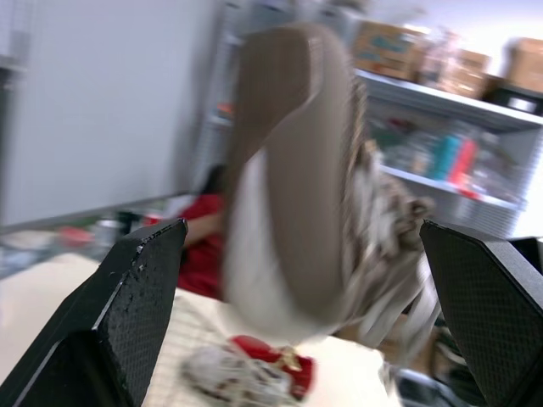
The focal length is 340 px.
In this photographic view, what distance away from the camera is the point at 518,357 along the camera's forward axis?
6.3 cm

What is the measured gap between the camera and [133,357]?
0.066 m

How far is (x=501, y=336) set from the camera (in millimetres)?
67

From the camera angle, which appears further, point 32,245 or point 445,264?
point 32,245

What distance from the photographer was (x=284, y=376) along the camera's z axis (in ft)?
1.685

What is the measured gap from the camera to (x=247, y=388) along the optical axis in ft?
1.503

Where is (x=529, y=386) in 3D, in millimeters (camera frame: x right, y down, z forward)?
(48, 34, 62)

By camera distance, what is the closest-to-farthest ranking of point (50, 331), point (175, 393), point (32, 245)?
point (50, 331) < point (175, 393) < point (32, 245)

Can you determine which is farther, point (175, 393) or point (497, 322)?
point (175, 393)

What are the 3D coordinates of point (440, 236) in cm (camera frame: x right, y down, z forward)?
(4.6, 0.9, 9.1)

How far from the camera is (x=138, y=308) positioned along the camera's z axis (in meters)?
0.069

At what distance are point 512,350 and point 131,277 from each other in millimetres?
76

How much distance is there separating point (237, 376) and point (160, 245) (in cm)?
45.6

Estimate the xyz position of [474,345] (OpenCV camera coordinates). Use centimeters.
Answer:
(4.7, 3.3, 7.6)

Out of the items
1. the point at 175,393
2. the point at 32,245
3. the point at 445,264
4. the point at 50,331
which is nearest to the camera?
the point at 50,331

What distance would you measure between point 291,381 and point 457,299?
49.8cm

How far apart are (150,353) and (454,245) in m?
0.077

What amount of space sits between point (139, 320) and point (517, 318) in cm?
7.5

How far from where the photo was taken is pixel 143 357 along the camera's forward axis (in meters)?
0.070

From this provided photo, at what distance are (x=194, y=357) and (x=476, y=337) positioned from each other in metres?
0.546

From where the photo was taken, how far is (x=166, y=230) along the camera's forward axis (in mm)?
87

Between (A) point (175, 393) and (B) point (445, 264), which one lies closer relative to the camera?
(B) point (445, 264)

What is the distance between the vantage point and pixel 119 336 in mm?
62
